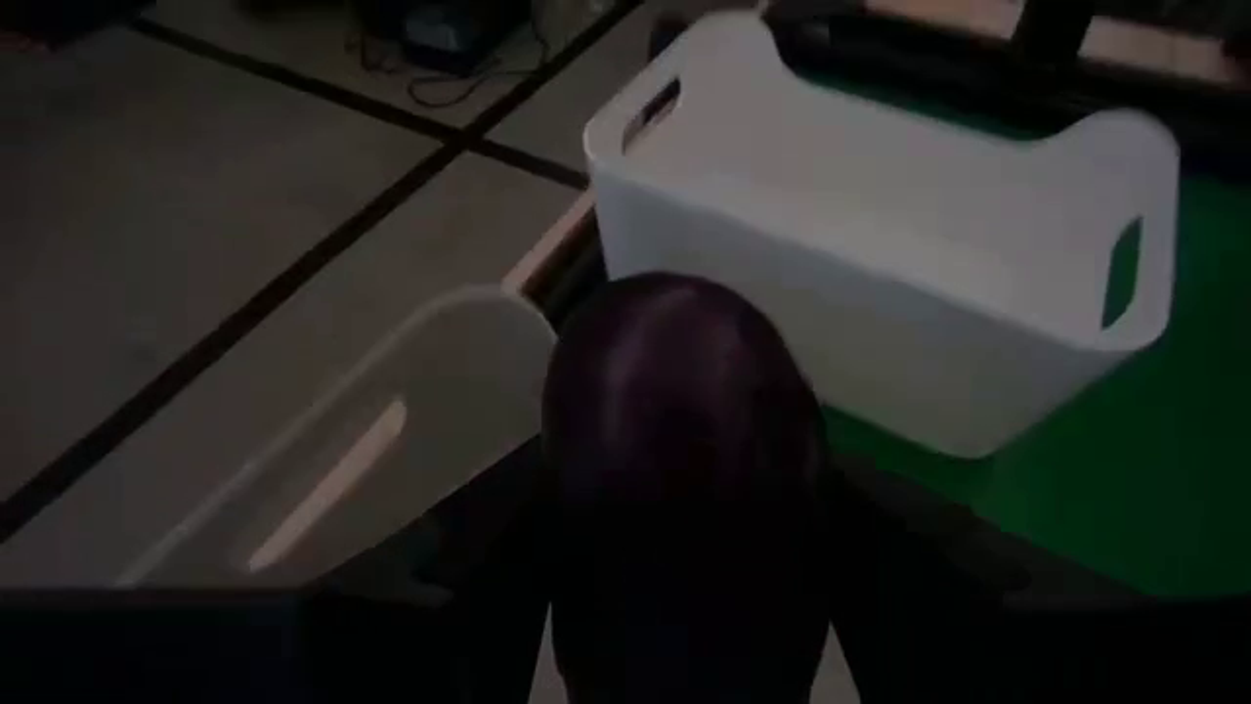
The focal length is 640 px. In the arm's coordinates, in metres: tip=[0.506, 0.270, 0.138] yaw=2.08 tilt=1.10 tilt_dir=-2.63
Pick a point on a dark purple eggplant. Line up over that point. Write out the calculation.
Dark purple eggplant: at (675, 450)
Going straight down, the gripper lands at: (688, 468)
Error right in the image ≈ -0.004 m
Error up in the image ≈ -0.015 m (as if seen from straight overhead; perspective puts the point's pixel above the landing spot)
Image right, in the arm's axes = (cos(yaw), sin(yaw)) = (cos(2.08), sin(2.08)) = (-0.487, 0.873)
Image up, in the arm's axes = (-sin(yaw), cos(yaw)) = (-0.873, -0.487)
Move = error right × image right + error up × image up = -0.004 × (-0.487, 0.873) + (-0.015) × (-0.873, -0.487) = (0.015, 0.004) m
New position = tip + move = (0.506, 0.270) + (0.015, 0.004) = (0.521, 0.274) m
Length of the move = √(0.015² + 0.004²) = 0.016 m
Lined up to begin with (within 0.02 m)? 0.016 < 0.02, so yes
